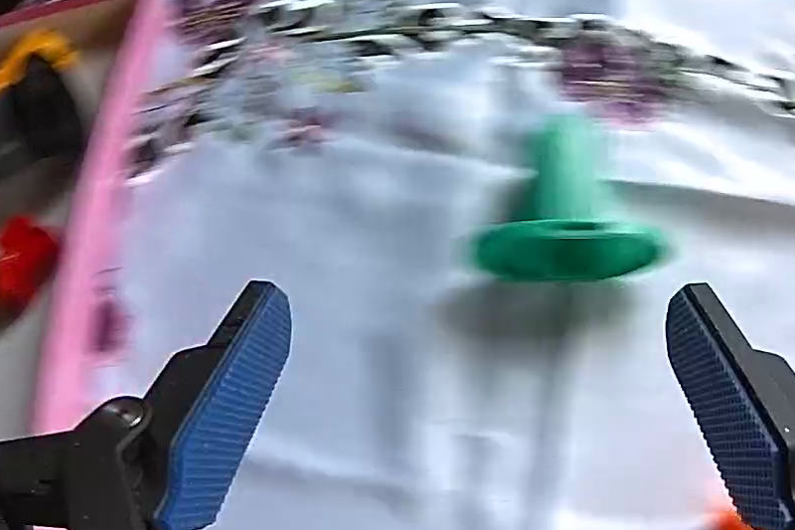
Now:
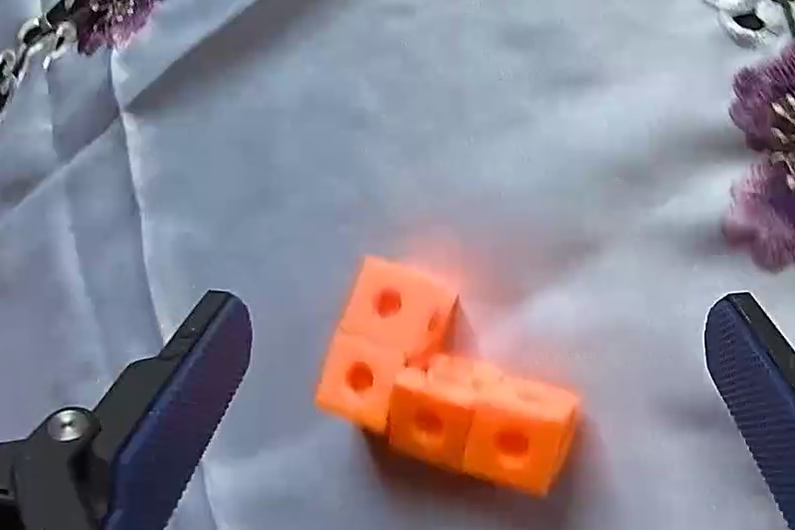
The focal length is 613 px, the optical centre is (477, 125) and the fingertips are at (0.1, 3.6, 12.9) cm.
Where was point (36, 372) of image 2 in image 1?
[352, 304]
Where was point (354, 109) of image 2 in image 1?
[791, 322]
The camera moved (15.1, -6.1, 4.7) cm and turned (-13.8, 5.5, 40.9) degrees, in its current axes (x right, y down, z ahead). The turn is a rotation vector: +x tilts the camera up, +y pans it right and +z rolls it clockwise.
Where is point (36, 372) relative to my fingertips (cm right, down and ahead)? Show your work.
Match in image 1: (352, 304)
Lens distortion: too large to triangulate
Depth by eye ≈ 18.8 cm
Right of the camera ≈ -18.1 cm
Down from the camera ≈ 10.2 cm
From the fingertips = (right, down, depth) - fingertips = (-18.1, 10.2, 18.8) - (0.1, 3.6, 12.9) = (-18.2, 6.6, 5.9) cm
Would the fingertips close on that exact spot? no
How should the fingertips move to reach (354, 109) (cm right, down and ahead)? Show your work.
Match in image 1: (791, 322)
Lens distortion: too large to triangulate
Depth by eye ≈ 18.7 cm
Right of the camera = (x - centre x) * depth / focal length = (354 - 477) * 18.7 / 613 = -3.8 cm
Down from the camera = (y - centre y) * depth / focal length = (109 - 125) * 18.7 / 613 = -0.5 cm
From the fingertips = (right, down, depth) - fingertips = (-3.8, -0.5, 18.7) - (0.1, 3.6, 12.9) = (-3.9, -4.1, 5.8) cm
Would the fingertips close on that exact spot? no
